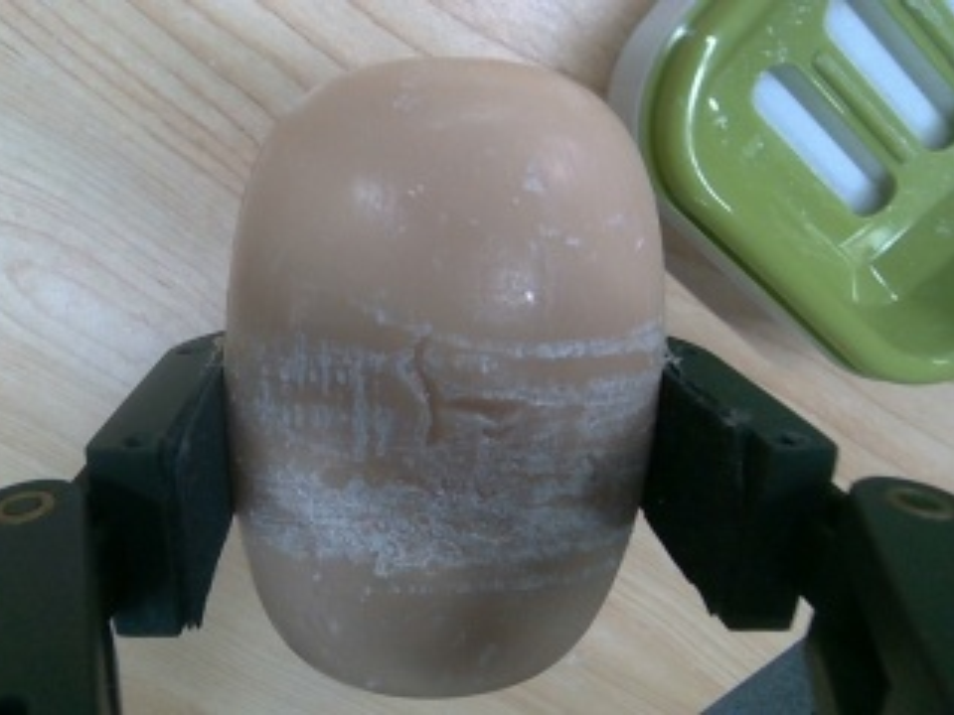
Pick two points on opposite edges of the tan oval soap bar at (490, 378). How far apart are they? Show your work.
Physical size ≈ 4.9 cm
Edge pixels: (228, 378), (657, 378)
Apparent size = 657 - 228 = 429 px
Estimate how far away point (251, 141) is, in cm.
13.8
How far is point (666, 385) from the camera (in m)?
0.080
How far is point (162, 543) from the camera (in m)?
0.066
